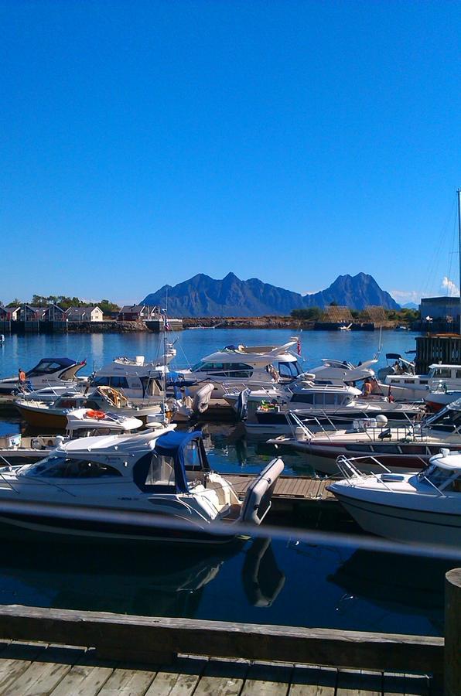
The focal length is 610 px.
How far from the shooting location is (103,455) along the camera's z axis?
13.3 m

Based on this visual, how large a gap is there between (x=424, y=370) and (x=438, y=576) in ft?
117

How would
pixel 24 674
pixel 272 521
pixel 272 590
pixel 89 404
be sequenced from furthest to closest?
pixel 89 404 > pixel 272 521 > pixel 272 590 > pixel 24 674

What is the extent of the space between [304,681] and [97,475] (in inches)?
372

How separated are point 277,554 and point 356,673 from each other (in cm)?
905

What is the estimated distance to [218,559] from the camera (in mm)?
12961

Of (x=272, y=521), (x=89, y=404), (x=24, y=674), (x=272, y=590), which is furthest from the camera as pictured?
(x=89, y=404)

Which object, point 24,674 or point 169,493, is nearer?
point 24,674

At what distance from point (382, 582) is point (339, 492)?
2.02m

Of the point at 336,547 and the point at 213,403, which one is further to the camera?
the point at 213,403

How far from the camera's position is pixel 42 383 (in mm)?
35000

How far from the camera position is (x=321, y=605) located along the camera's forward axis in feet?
37.1

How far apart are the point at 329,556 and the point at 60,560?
5925 mm

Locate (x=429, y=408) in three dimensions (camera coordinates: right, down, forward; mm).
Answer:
(8727, 2660, 26594)

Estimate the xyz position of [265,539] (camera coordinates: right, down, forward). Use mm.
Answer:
(803, 4366, 13844)

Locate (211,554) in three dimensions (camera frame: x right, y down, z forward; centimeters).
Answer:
(-41, 444, 1308)

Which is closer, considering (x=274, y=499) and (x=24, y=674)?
(x=24, y=674)

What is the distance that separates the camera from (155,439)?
43.6 ft

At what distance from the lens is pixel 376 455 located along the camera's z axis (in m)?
16.7

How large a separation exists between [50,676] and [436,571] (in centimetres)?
998

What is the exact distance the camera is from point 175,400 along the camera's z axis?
1179 inches

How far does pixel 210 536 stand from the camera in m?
12.8

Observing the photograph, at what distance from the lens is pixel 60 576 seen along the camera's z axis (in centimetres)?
1263
